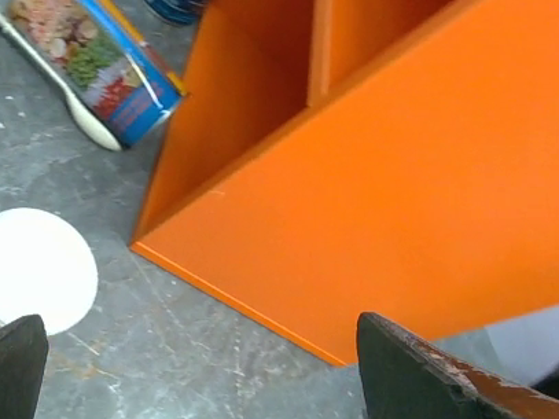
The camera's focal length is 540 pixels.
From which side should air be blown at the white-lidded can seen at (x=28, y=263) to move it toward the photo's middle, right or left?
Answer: left
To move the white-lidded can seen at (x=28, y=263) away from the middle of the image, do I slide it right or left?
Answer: left
